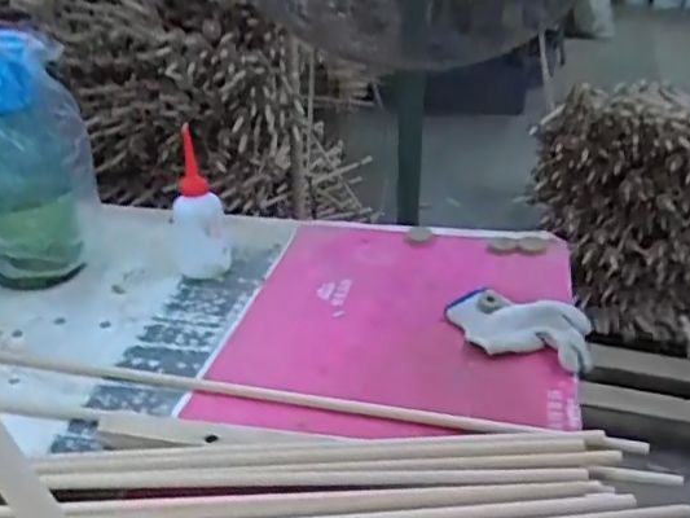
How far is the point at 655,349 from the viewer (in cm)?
160.4

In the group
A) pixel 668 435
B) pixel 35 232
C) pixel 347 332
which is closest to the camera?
pixel 347 332

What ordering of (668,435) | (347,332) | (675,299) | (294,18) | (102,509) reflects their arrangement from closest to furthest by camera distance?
(102,509), (347,332), (668,435), (675,299), (294,18)

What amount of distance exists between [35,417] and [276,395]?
0.22m

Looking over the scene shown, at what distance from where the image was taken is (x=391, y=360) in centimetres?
72.3

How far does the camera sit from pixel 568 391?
2.162ft

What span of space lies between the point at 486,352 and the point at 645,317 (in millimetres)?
1007

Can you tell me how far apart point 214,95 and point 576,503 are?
1.07 metres

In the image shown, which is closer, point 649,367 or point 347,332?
point 347,332

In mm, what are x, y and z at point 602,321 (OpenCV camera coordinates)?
(597, 146, 1674)

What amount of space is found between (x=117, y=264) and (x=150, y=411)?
1.059 ft

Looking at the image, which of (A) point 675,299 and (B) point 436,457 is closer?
(B) point 436,457

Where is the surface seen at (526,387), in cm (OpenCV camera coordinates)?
(16.4, 11.7, 65.7)

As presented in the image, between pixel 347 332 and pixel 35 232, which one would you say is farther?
pixel 35 232

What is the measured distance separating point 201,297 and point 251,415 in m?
0.22

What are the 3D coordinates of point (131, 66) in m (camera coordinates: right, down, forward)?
(-0.409, -0.368, 1.420)

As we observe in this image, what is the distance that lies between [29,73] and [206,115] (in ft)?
2.05

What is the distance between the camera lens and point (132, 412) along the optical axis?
0.66 metres

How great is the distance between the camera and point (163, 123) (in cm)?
146.3

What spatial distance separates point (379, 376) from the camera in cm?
69.7

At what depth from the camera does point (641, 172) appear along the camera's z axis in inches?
60.56

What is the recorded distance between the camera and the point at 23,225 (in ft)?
2.76

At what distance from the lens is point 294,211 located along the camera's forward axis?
1752mm
